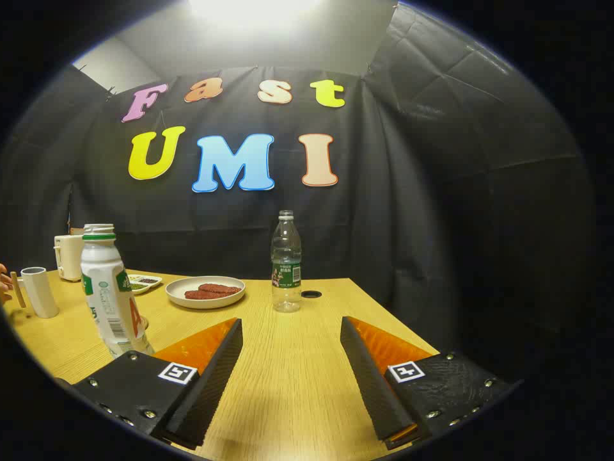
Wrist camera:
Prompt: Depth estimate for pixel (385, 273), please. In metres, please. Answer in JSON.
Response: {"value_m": 0.80}

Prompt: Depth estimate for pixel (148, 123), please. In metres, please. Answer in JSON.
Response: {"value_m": 0.81}

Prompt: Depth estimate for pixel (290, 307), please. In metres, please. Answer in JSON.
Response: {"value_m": 0.40}

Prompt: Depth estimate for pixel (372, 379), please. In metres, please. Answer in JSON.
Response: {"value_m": 0.07}

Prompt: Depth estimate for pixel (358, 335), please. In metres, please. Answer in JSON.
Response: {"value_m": 0.11}

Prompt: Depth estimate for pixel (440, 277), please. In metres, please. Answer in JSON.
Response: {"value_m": 0.59}

